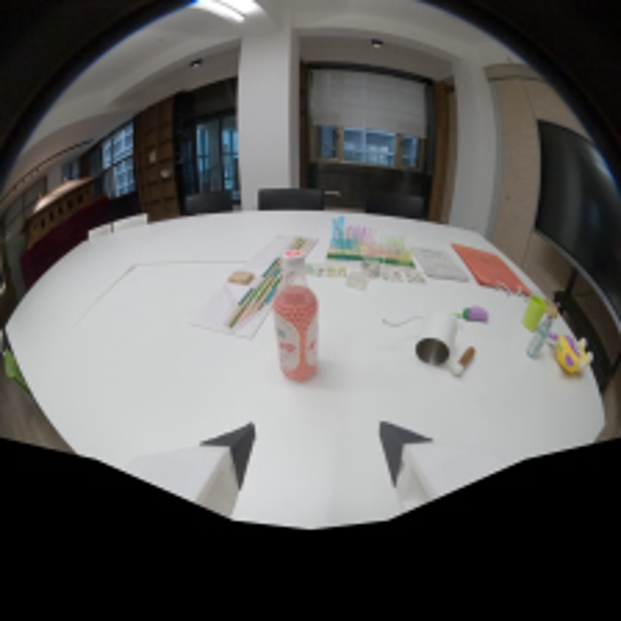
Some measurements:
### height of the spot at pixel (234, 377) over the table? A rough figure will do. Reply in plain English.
It's 0 cm up.

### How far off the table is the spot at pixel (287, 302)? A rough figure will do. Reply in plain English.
It's 16 cm up.

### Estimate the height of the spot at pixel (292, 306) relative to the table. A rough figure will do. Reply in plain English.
Its height is 16 cm.

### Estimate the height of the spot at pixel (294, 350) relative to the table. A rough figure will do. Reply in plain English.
It's 8 cm up.

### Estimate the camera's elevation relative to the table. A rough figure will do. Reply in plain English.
The camera is at 34 cm.

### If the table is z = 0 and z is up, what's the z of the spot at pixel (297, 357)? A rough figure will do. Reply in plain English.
Its height is 7 cm.

